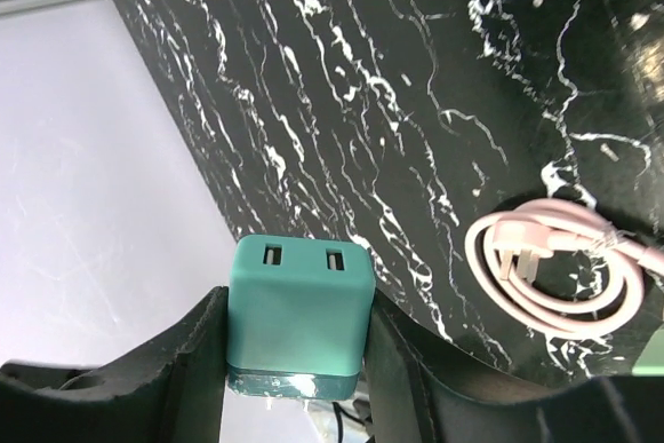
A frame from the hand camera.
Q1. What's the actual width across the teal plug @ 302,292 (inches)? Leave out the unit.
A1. 1.5

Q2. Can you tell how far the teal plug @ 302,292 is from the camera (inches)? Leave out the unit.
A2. 4.8

